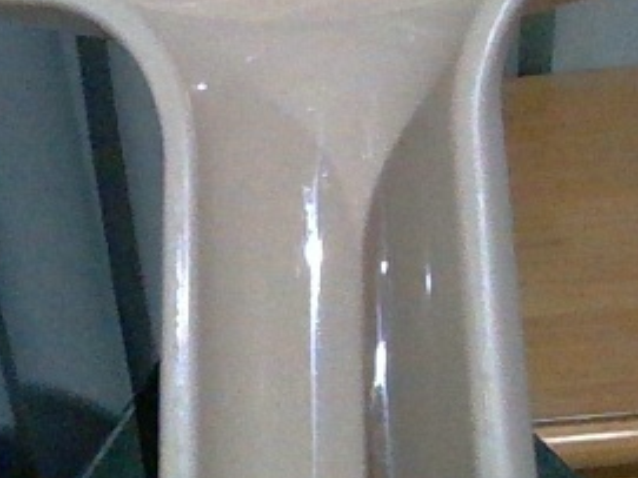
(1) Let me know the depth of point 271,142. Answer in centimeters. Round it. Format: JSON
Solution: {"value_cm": 9}
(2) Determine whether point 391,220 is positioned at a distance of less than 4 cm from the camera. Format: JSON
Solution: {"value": false}
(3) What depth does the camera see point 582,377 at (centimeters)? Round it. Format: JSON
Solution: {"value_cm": 49}
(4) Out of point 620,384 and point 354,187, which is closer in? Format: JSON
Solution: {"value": "point 354,187"}
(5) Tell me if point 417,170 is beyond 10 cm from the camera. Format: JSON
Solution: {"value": false}
